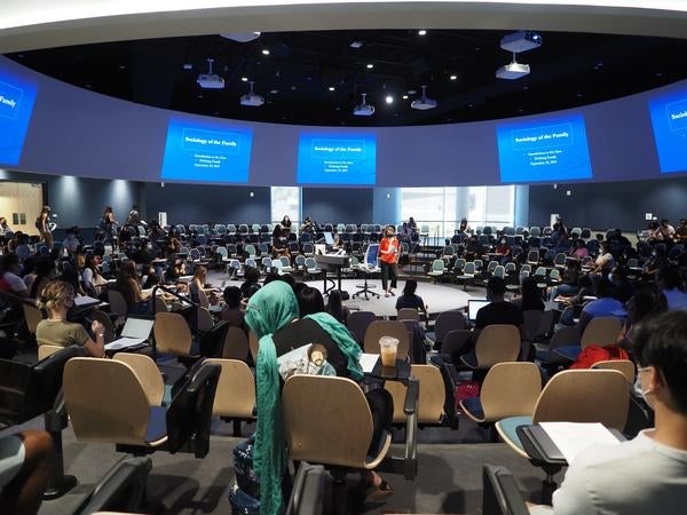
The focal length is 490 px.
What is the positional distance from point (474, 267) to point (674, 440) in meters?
12.3

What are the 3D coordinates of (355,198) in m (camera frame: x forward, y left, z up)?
(22.56, -0.55, 2.70)

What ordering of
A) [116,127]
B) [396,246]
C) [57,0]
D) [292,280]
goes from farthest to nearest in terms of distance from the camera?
[116,127] → [396,246] → [292,280] → [57,0]

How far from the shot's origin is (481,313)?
4992 mm

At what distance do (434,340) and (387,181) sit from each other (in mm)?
13053

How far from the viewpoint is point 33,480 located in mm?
1887

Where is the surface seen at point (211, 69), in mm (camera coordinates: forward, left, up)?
(13781, 3696, 5264)

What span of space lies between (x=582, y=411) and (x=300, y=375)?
156cm

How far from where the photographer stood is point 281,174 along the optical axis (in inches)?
728

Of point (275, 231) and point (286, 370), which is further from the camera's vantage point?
point (275, 231)

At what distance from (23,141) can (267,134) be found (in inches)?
315

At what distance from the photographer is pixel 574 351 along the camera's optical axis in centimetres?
468

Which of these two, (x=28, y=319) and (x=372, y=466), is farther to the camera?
(x=28, y=319)

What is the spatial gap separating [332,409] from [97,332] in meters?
1.95

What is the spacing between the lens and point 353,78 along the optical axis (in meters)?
15.8

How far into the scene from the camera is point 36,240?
13.4 m

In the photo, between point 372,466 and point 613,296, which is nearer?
point 372,466

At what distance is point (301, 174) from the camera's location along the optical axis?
18719 millimetres

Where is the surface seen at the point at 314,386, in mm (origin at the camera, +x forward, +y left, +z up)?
(2275, 135, -594)

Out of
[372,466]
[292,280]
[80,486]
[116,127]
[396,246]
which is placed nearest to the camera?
[372,466]

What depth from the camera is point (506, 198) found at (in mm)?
21234

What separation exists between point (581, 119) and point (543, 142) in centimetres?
139

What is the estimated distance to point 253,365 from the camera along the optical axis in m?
4.77
